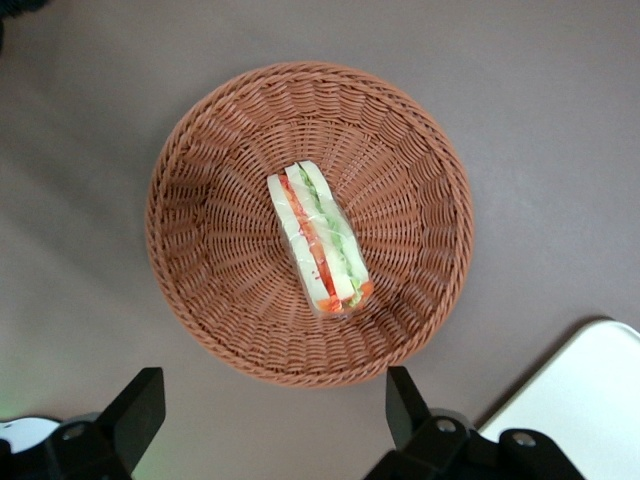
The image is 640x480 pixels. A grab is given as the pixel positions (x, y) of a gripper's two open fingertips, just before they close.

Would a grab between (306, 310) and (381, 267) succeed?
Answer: Yes

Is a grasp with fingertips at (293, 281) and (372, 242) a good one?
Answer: Yes

